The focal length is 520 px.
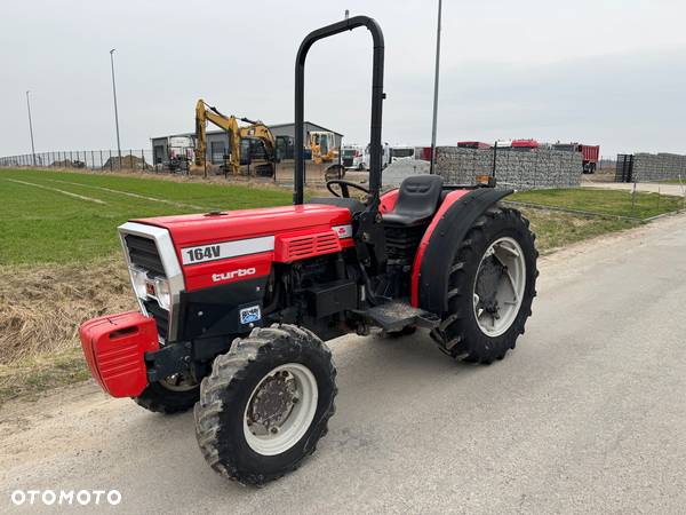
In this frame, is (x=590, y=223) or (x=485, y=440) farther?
(x=590, y=223)

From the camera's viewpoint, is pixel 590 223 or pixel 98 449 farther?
pixel 590 223

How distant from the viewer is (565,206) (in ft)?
48.2

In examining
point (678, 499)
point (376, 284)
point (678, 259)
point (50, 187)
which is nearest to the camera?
point (678, 499)

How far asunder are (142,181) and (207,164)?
22.6 ft

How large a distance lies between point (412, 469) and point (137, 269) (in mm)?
1828

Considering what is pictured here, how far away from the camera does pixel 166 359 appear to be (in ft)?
8.61

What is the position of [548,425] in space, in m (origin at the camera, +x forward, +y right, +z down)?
(3.11, 1.22, 1.00)

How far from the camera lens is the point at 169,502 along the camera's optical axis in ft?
8.06

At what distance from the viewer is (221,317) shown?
277 centimetres

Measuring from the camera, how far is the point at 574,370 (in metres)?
3.88

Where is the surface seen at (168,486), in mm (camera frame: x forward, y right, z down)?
(2572, -858, 1128)

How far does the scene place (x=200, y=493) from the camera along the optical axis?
2.53 metres

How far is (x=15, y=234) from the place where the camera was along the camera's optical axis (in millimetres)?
8227

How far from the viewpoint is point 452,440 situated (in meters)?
2.96

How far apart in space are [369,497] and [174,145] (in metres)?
40.2

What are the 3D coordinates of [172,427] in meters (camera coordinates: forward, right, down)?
(3.11, -1.02, 1.01)

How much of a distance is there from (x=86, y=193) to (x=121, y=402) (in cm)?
1685

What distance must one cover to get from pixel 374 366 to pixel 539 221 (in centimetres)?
878

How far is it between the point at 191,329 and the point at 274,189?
58.9 feet

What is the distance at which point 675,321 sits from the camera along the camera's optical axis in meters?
4.95

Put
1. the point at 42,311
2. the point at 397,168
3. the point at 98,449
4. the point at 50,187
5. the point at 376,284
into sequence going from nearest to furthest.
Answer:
the point at 98,449
the point at 376,284
the point at 42,311
the point at 397,168
the point at 50,187

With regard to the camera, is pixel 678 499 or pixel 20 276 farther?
pixel 20 276
